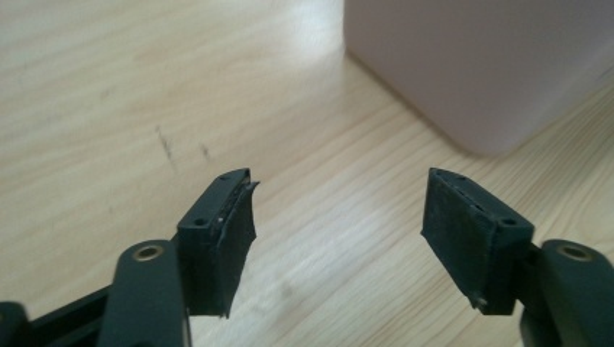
Behind the point at (131, 161), at a greater camera distance, sits the point at (32, 62), by 2 inches.
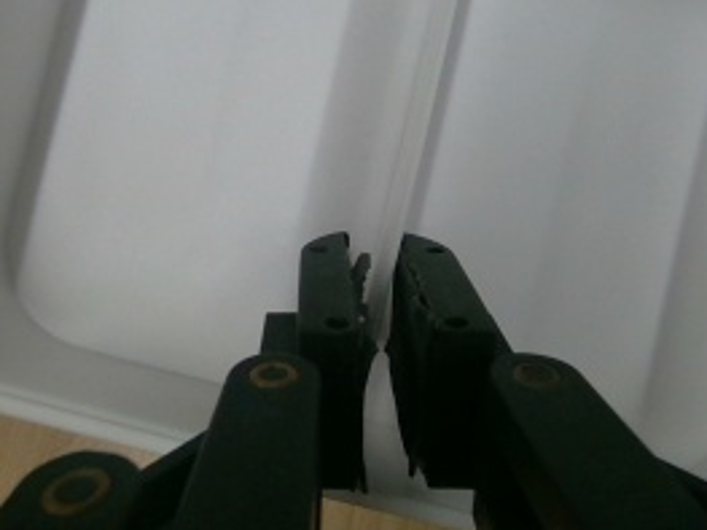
Behind the point at (329, 318), at a greater camera distance, sits the point at (668, 270), by 4 inches.
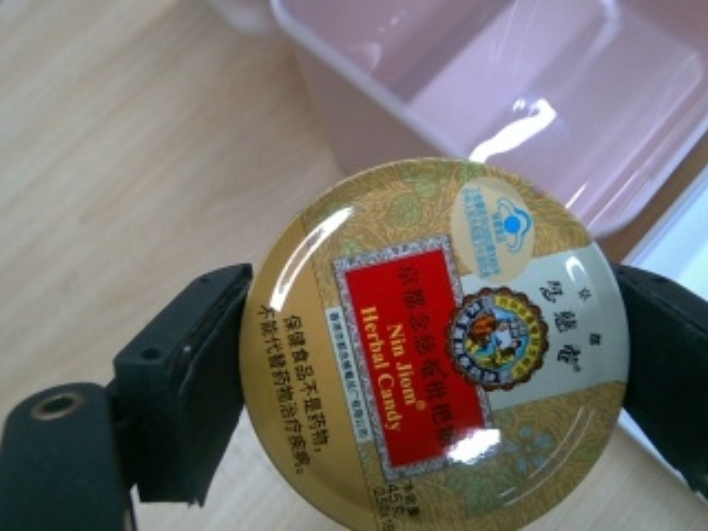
Behind the point at (425, 209), at a greater camera distance, sits the point at (540, 175), by 8 inches.
